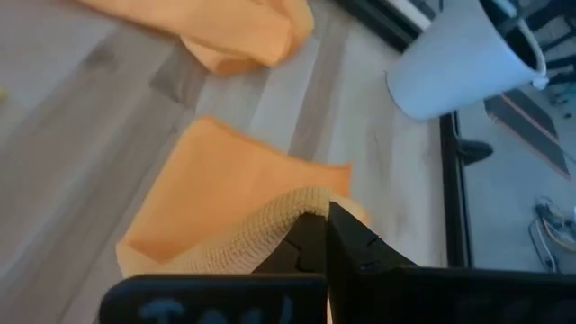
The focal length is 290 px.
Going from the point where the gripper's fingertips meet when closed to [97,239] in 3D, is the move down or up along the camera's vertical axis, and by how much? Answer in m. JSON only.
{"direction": "down", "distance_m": 0.028}

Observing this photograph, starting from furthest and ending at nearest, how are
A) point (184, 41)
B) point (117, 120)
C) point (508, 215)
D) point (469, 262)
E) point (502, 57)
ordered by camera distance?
point (508, 215) → point (469, 262) → point (502, 57) → point (184, 41) → point (117, 120)

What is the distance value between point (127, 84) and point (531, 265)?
2.823 m

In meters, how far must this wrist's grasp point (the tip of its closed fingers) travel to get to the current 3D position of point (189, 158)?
0.144

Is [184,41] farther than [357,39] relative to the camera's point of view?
No

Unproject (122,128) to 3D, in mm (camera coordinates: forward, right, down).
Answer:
(208, -119, -25)

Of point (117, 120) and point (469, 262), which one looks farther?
point (469, 262)

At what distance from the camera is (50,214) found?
0.169m

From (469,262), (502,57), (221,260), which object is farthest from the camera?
(469,262)

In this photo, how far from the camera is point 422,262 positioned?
312mm

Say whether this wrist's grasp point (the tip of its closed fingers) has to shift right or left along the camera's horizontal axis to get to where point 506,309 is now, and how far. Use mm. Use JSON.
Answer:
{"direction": "right", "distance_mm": 16}

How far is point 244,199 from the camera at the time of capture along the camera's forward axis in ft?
0.756

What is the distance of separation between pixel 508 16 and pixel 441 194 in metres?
0.229

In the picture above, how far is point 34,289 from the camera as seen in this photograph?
0.506 feet

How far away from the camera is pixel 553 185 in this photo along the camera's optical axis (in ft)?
9.513

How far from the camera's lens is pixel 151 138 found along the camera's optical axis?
0.710 ft

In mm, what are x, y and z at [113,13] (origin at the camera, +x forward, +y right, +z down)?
(235, -142, -122)

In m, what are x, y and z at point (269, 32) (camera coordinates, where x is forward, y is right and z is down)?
(0.287, -0.019, -0.129)

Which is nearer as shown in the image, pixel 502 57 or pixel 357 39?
pixel 502 57

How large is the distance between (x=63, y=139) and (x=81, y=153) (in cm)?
1.4

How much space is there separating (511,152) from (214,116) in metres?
3.273

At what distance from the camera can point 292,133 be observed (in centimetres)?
28.8

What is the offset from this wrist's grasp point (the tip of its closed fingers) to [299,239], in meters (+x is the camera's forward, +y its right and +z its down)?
(-0.035, -0.008, 0.001)

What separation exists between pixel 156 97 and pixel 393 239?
10.32 inches

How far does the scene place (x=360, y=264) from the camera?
6.2cm

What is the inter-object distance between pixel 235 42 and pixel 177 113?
8.9cm

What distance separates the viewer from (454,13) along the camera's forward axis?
1.043 ft
